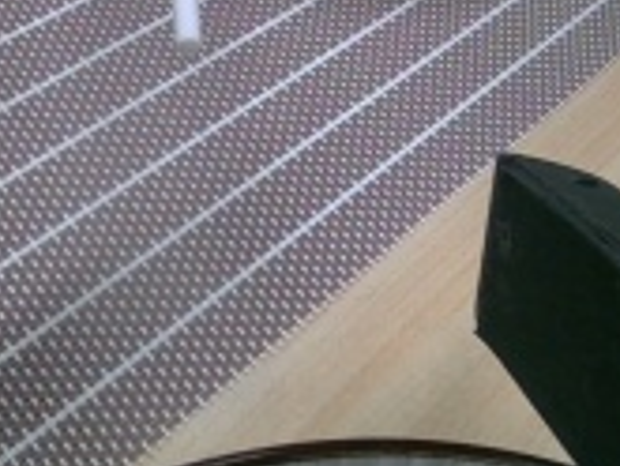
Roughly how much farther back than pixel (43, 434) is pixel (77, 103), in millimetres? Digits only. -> 25
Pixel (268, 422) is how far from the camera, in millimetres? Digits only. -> 136
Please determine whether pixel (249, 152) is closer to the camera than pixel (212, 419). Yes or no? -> No.
